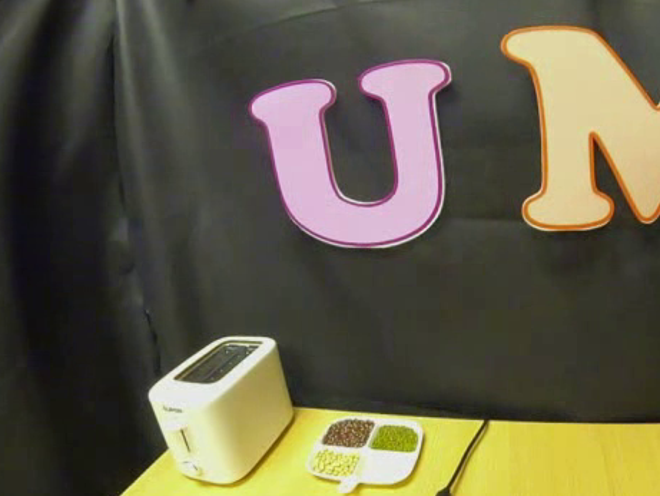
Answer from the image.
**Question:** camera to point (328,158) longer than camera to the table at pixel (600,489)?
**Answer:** Yep.

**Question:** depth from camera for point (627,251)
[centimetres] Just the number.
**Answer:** 49.0

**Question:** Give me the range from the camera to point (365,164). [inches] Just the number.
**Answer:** 23.9

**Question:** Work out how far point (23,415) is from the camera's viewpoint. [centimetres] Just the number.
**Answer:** 58.7

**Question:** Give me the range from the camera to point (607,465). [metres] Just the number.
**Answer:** 0.451

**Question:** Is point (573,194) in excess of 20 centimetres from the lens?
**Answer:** Yep.

